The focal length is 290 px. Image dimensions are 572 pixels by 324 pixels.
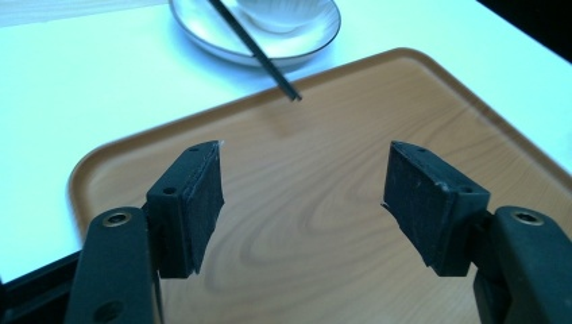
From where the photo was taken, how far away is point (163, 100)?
25.6cm

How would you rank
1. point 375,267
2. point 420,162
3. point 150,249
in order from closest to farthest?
1. point 150,249
2. point 420,162
3. point 375,267

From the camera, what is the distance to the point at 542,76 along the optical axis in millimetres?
393

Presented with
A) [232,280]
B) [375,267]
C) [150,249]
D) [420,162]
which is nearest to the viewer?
[150,249]

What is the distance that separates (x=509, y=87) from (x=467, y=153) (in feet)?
0.517

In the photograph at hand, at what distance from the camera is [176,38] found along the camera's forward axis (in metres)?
0.302

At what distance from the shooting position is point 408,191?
0.094 m

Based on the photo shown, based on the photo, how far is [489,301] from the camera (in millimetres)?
67

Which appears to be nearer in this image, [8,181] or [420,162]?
[420,162]

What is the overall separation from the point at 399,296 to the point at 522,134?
22.8cm

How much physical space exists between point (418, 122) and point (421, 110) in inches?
0.78

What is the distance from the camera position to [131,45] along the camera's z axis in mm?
284

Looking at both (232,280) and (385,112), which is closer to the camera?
(232,280)

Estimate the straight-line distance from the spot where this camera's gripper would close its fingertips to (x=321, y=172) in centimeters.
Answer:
12.7

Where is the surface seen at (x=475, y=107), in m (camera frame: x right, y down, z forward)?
(0.208, -0.060, 0.319)

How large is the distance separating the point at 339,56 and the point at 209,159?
284 millimetres

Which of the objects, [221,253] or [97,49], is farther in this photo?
[97,49]

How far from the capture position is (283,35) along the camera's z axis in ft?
1.067

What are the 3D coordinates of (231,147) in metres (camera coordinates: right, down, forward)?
(-0.044, -0.012, 0.236)

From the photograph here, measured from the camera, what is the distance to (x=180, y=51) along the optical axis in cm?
29.2

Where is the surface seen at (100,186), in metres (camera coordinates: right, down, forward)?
(-0.127, 0.017, 0.199)

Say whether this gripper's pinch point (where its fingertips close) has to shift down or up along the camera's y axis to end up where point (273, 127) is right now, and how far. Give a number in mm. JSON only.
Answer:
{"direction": "up", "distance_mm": 38}

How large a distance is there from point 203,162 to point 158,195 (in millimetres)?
20

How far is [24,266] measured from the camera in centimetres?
16.9

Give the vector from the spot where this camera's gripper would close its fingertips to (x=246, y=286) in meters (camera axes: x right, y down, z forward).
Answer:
(-0.035, 0.070, 0.069)

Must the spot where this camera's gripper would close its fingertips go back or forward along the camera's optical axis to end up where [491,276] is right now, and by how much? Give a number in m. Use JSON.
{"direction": "back", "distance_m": 0.044}

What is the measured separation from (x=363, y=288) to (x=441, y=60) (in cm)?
31.2
